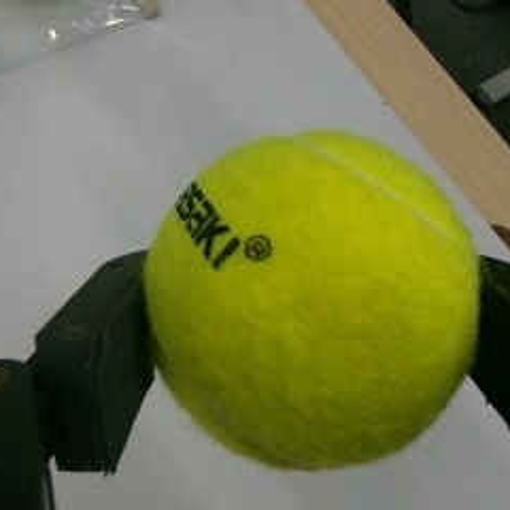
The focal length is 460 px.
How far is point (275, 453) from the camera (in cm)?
7.6
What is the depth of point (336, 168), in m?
0.075
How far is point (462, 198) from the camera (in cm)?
33.8
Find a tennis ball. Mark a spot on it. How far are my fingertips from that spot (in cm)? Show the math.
Where the fingertips would meet: pixel (303, 281), depth ≈ 11.2 cm
Tennis ball: pixel (313, 279), depth ≈ 6.9 cm
Ahead = object depth - fingertip depth = 6.9 - 11.2 = -4.3 cm
Right of the fingertips ≈ -0.2 cm
Down from the fingertips ≈ -0.3 cm
Total distance = sqrt(ahead^2 + right^2 + down^2) = sqrt((-4.3)^2 + (-0.2)^2 + (-0.3)^2) = 4.3 cm
